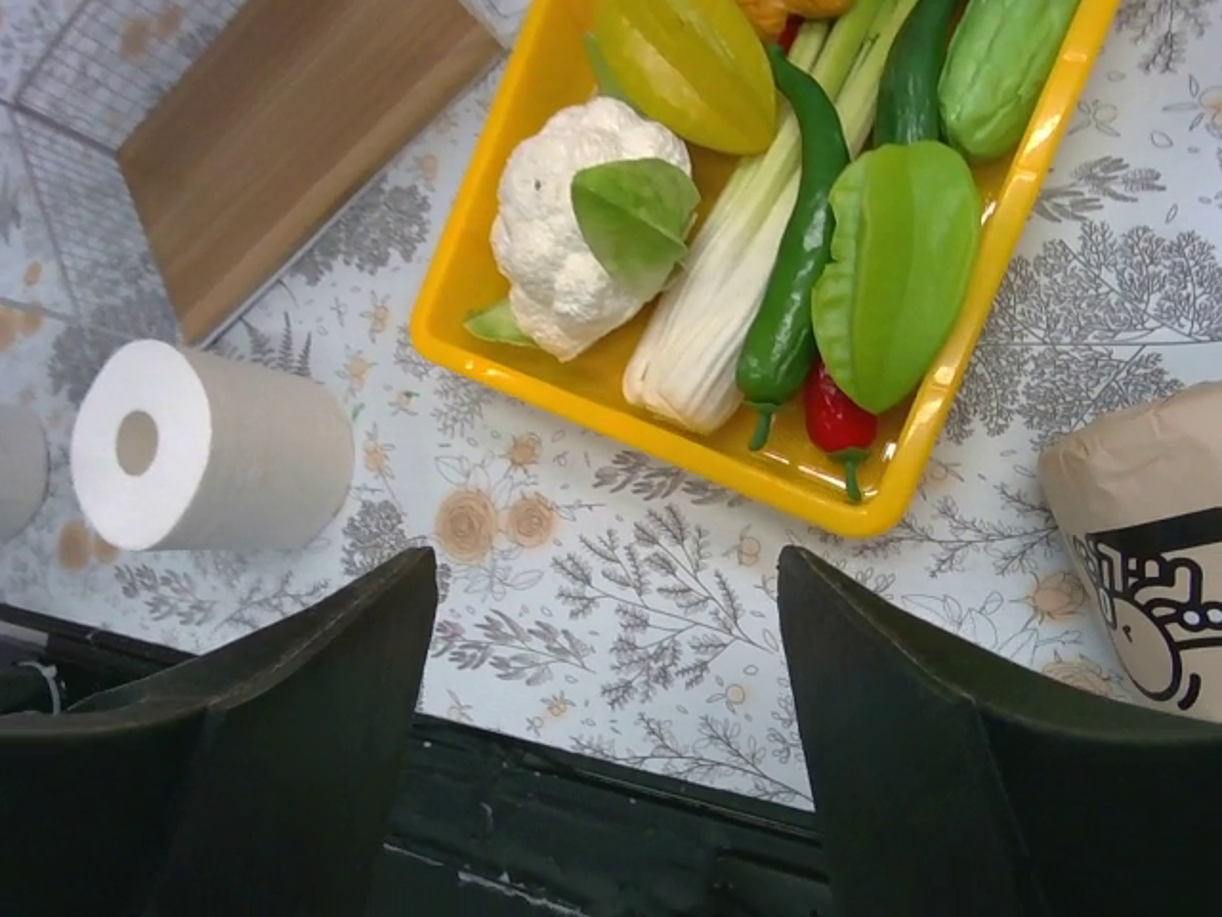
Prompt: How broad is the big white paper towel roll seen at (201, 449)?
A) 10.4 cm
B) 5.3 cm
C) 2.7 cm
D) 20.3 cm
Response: A) 10.4 cm

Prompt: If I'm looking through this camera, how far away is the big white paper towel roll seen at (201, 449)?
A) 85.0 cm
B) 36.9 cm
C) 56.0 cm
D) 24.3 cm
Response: B) 36.9 cm

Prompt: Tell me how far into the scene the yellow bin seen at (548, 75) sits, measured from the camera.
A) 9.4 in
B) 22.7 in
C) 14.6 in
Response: C) 14.6 in

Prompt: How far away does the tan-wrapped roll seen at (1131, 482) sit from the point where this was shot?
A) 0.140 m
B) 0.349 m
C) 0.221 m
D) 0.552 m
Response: C) 0.221 m

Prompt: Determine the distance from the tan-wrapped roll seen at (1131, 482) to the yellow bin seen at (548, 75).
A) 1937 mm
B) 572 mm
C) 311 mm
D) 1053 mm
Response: C) 311 mm

